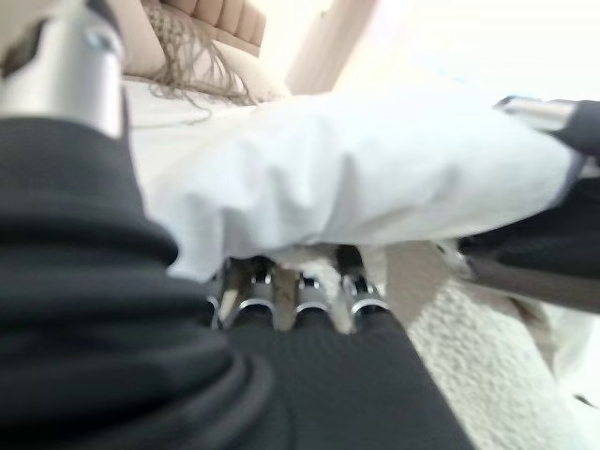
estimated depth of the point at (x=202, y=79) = 112.0 centimeters
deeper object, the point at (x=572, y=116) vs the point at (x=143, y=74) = The point at (x=143, y=74)
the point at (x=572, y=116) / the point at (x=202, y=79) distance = 115.9 centimeters
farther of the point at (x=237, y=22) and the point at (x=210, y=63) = The point at (x=237, y=22)
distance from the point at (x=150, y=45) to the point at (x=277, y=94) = 95.9 centimeters
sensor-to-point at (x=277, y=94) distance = 182.3 centimeters
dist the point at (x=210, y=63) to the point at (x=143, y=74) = 29.6 centimeters
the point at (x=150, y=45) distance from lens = 96.6 centimeters
